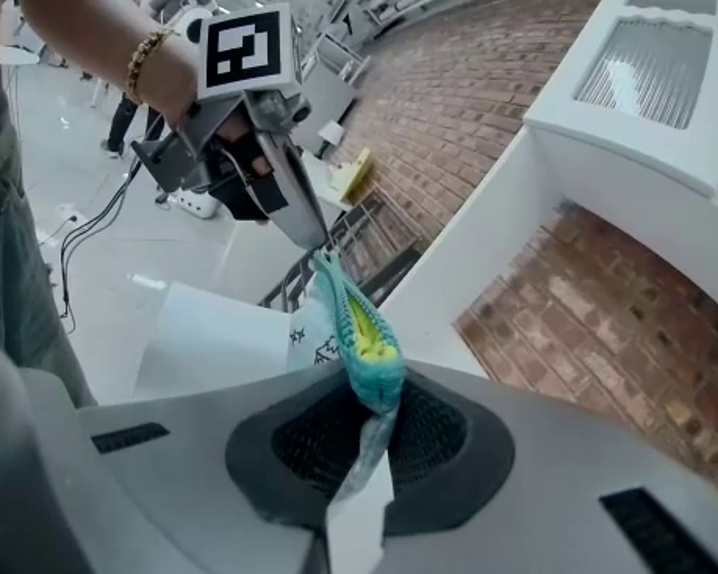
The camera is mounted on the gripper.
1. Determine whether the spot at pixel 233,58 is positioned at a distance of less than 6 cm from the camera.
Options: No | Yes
No
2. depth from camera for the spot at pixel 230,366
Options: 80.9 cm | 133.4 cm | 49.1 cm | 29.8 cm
29.8 cm
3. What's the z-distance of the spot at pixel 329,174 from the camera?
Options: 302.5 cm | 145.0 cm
145.0 cm
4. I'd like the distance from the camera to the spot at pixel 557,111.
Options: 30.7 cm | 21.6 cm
21.6 cm
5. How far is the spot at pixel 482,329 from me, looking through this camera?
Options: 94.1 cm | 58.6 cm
58.6 cm
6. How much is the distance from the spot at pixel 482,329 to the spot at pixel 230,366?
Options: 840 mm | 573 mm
573 mm
